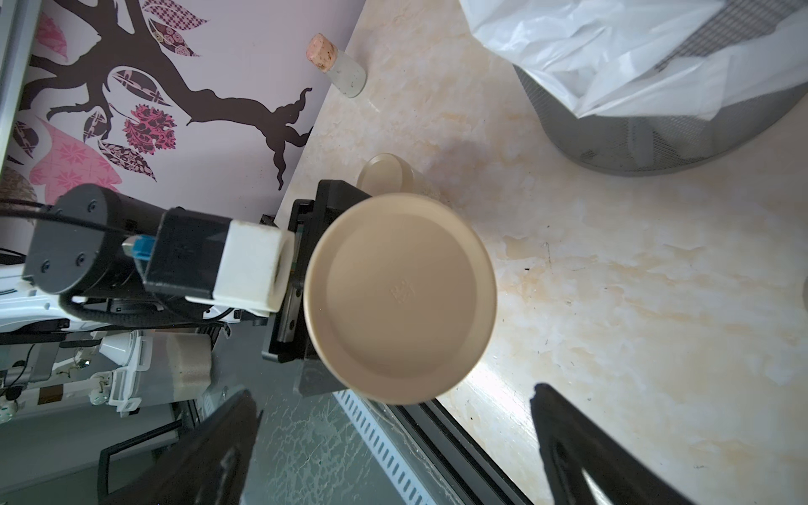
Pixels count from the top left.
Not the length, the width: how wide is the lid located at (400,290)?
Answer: 7.4 centimetres
